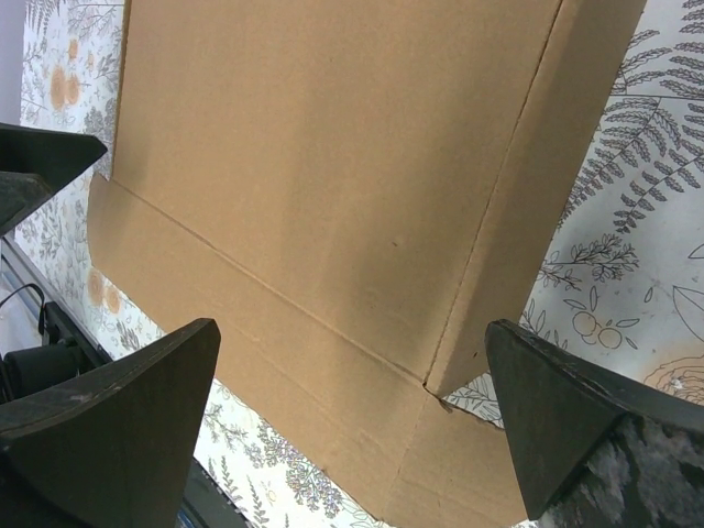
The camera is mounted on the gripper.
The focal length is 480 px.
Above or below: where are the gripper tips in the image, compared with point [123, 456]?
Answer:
above
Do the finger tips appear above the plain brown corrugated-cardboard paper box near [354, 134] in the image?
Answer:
no
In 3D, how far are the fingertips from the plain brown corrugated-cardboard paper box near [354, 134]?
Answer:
74 millimetres
